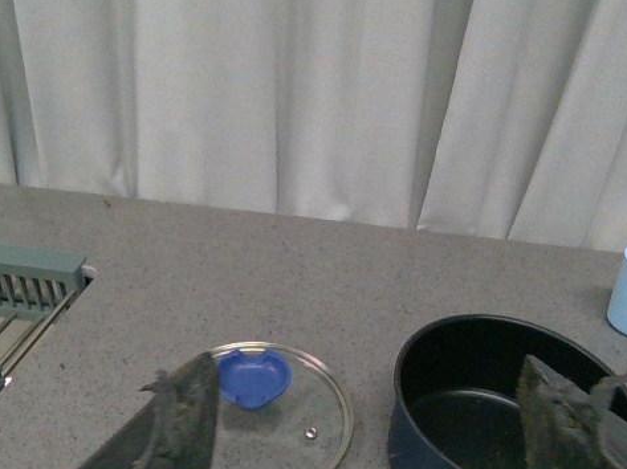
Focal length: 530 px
depth at the pot seen at (463, 387) - 18.5 inches
TCP correction for the pot seen at (463, 387) - 4.9 inches to the right and 10.0 inches down
